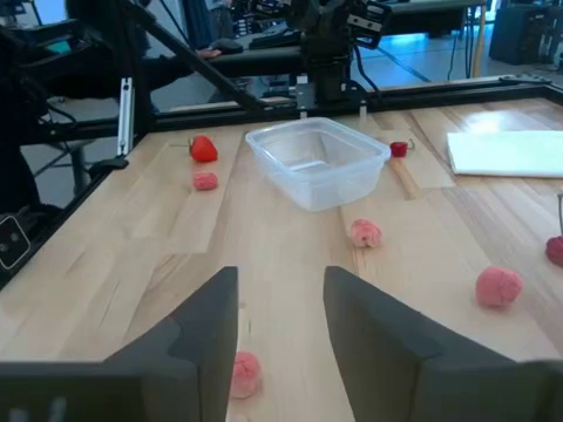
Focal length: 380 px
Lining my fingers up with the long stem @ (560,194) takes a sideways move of 30.8 centimeters right.
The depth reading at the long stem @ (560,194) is 38.7 centimeters.
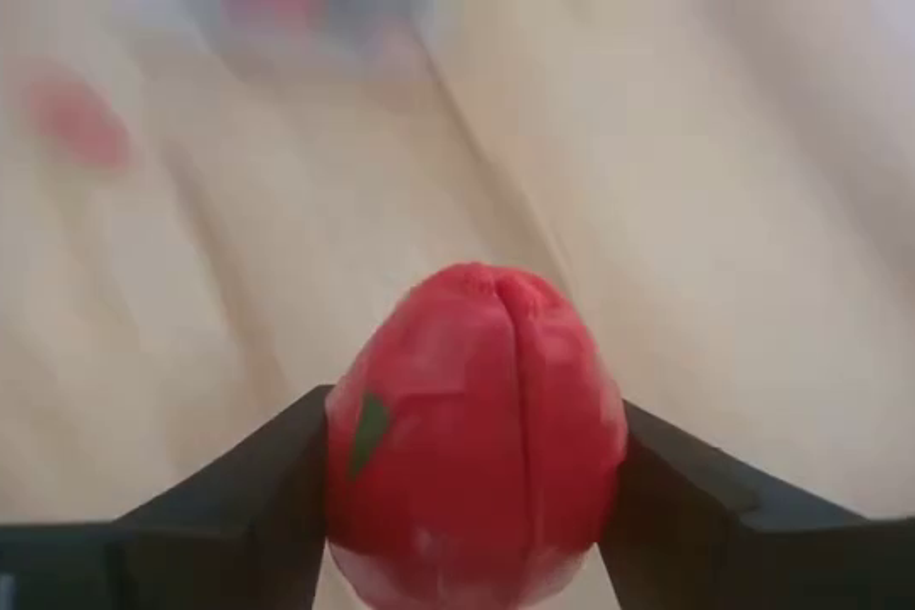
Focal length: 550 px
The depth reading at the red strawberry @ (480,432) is 7.6 centimeters.
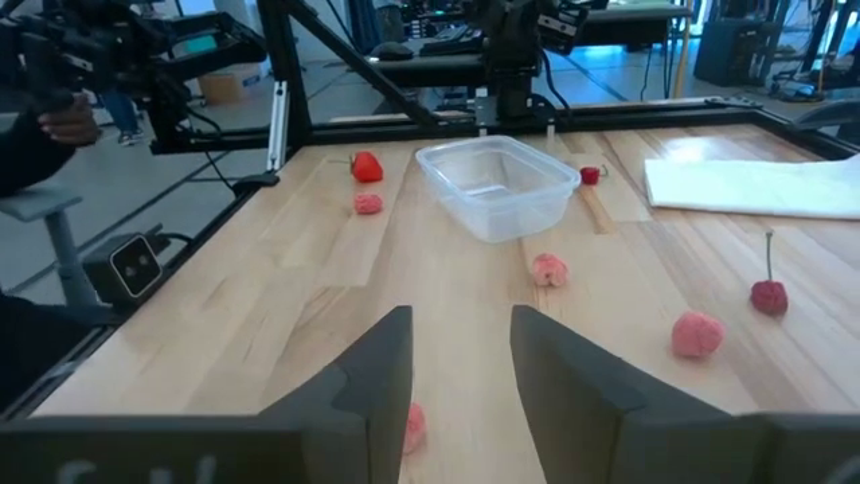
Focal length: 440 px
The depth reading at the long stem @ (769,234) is 38.9 centimeters.
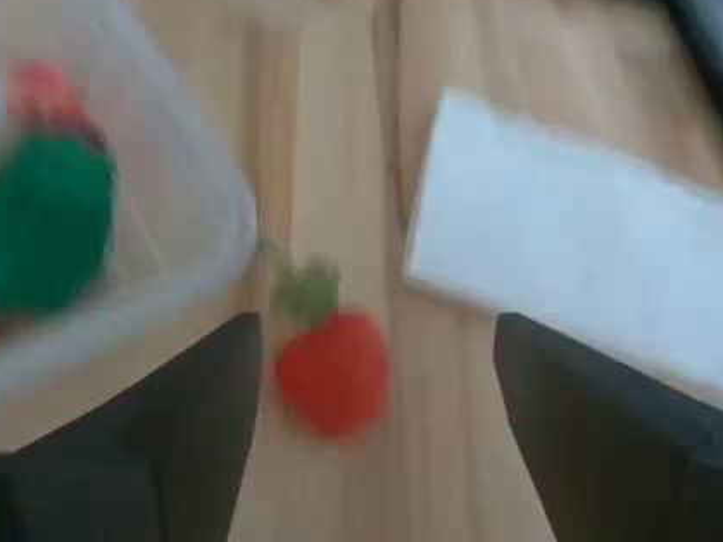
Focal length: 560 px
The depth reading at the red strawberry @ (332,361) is 19.4 centimeters.
